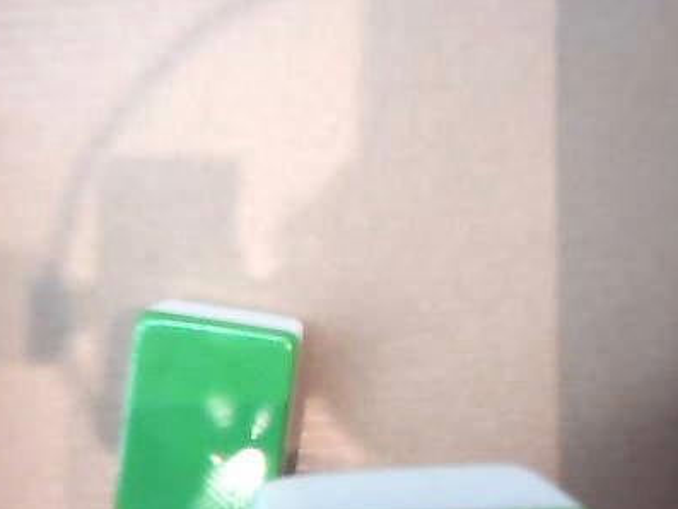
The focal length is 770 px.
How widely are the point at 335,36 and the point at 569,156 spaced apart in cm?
5.5

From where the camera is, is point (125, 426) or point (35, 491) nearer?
point (125, 426)

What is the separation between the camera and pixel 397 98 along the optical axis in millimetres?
164

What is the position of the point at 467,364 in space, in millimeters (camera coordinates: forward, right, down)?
(170, 28, 24)

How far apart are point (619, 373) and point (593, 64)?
0.066 m

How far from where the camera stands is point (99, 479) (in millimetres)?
178

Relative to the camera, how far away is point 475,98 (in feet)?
0.535

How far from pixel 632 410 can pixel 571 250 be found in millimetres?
38

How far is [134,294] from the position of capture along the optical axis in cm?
17.2

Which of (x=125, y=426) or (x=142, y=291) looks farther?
(x=142, y=291)

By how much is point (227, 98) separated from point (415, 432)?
0.084 m

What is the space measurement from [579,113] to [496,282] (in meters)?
0.039

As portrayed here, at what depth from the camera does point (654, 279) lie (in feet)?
0.546

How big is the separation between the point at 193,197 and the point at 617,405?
0.338ft

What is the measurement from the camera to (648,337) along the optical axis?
16.8cm

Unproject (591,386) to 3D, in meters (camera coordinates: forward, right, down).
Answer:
(0.170, 0.055, 0.029)

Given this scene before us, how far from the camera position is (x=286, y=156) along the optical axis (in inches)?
6.54

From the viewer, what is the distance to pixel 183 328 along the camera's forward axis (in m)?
0.149

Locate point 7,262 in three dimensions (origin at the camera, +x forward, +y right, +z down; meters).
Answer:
(0.172, -0.074, 0.002)

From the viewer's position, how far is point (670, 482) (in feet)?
0.562
